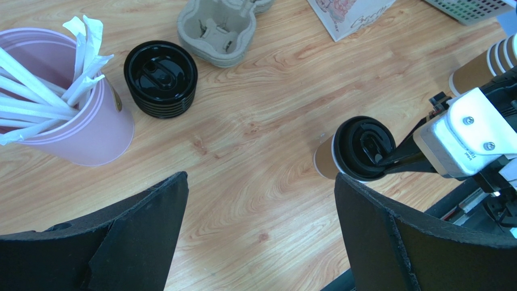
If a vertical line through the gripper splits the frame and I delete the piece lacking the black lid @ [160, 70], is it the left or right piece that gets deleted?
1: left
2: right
2
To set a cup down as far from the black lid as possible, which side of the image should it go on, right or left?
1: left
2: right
2
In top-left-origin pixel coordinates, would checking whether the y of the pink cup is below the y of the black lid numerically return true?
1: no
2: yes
1
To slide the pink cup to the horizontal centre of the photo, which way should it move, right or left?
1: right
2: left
1
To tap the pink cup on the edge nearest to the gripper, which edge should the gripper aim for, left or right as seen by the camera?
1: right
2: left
1
